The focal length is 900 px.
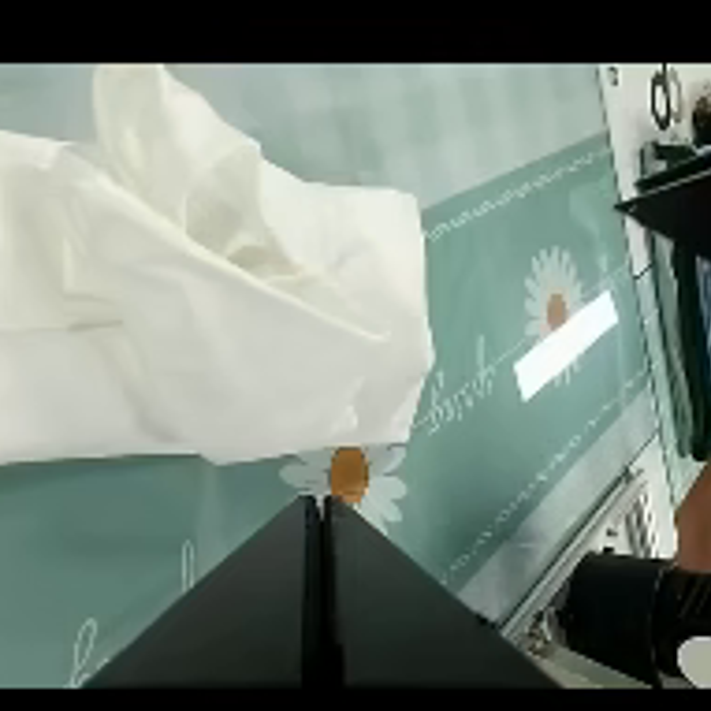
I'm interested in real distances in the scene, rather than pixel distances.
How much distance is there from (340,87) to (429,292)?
150mm

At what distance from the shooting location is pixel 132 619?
40.9 centimetres

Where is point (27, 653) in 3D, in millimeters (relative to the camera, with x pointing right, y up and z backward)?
(-137, -125, -366)

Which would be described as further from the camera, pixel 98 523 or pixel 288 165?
pixel 288 165

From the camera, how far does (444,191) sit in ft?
2.11

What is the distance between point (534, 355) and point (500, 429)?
8.4cm

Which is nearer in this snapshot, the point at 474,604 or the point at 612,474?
the point at 474,604

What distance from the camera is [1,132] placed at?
37.3 cm

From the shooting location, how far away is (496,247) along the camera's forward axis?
2.289 feet

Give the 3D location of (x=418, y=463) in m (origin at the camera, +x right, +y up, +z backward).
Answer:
(0.042, -0.072, -0.597)

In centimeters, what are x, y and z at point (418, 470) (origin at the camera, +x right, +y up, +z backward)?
(4.2, -7.7, -59.7)

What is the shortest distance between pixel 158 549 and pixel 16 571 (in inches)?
2.92

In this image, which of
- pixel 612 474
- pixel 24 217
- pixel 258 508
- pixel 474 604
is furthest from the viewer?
pixel 612 474

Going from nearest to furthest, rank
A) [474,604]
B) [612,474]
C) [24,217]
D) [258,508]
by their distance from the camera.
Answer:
[24,217]
[258,508]
[474,604]
[612,474]

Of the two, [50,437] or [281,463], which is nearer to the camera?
[50,437]

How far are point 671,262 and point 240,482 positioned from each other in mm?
676

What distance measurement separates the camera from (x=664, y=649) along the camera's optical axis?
0.65 metres

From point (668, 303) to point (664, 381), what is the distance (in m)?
0.09

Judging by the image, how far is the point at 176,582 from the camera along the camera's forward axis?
0.43 metres

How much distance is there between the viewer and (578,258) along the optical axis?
0.81 meters

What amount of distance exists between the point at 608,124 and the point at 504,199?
232 mm

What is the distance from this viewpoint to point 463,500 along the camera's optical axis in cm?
63.6

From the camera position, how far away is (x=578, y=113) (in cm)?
82.9
